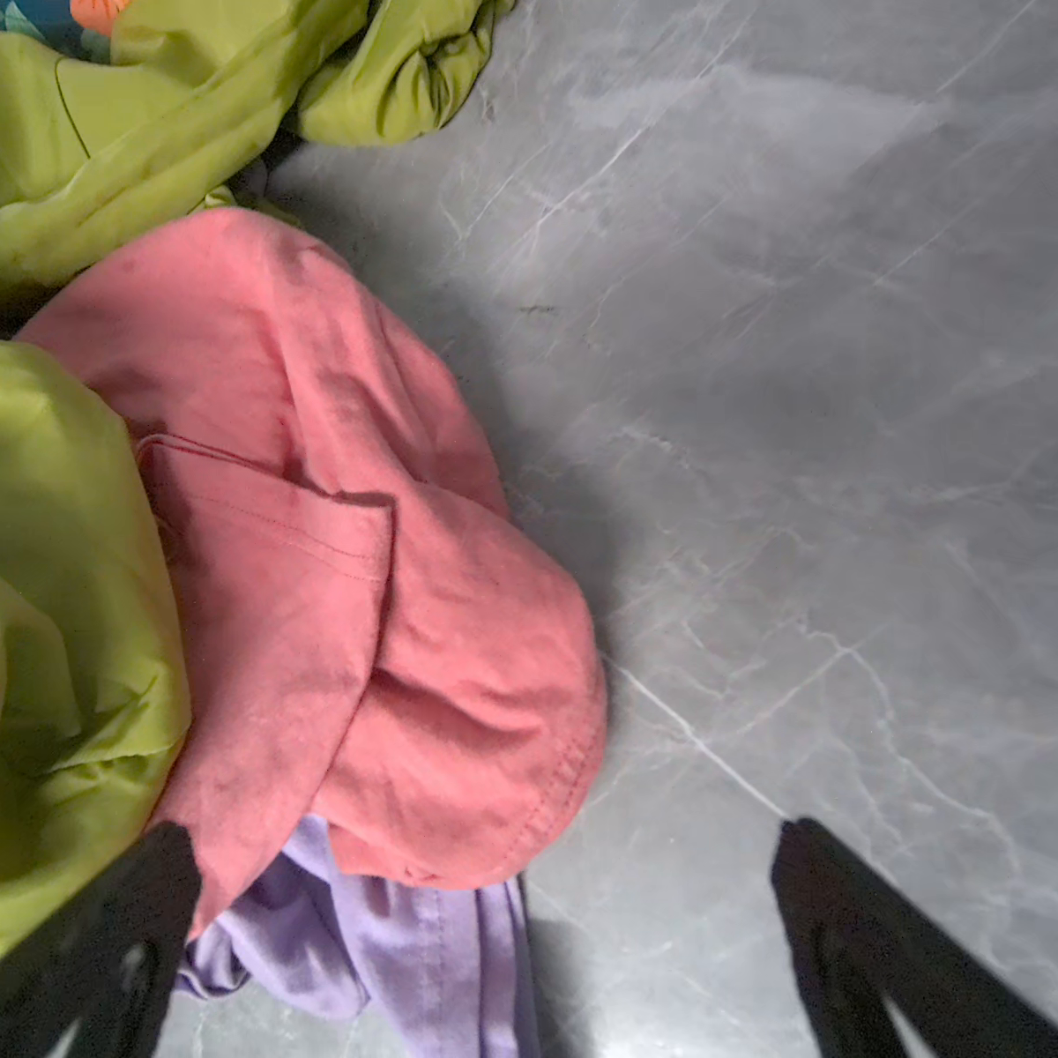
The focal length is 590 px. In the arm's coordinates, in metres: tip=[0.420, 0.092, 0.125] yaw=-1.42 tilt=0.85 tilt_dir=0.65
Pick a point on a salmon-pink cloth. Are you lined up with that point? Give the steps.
Salmon-pink cloth: at (398, 696)
Where the gripper would land if it went straight down: (636, 762)
Error right in the picture ≈ -0.064 m
Error up in the picture ≈ 0.019 m
Picture right, in the arm's axes = (cos(yaw), sin(yaw)) = (cos(-1.42), sin(-1.42)) = (0.150, -0.989)
Picture up, in the arm's axes = (-sin(yaw), cos(yaw)) = (0.989, 0.150)
Move = error right × picture right + error up × picture up = -0.064 × (0.150, -0.989) + 0.019 × (0.989, 0.150) = (0.009, 0.066) m
Target = tip + move = (0.420, 0.092) + (0.009, 0.066) = (0.429, 0.158) m
Distance to move = √(0.009² + 0.066²) = 0.067 m
Lined up (within 0.02 m)? 0.067 ≥ 0.02, so no
